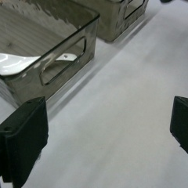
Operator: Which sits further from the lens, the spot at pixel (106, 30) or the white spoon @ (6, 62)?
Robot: The spot at pixel (106, 30) is the more distant one.
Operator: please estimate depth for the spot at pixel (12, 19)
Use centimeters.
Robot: I'd estimate 33 cm.
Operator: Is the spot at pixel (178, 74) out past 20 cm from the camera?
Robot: yes
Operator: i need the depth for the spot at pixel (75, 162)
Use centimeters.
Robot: Around 19 cm.
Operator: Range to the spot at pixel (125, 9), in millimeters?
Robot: Roughly 282 mm.
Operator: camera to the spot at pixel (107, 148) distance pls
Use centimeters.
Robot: I'd estimate 20 cm.
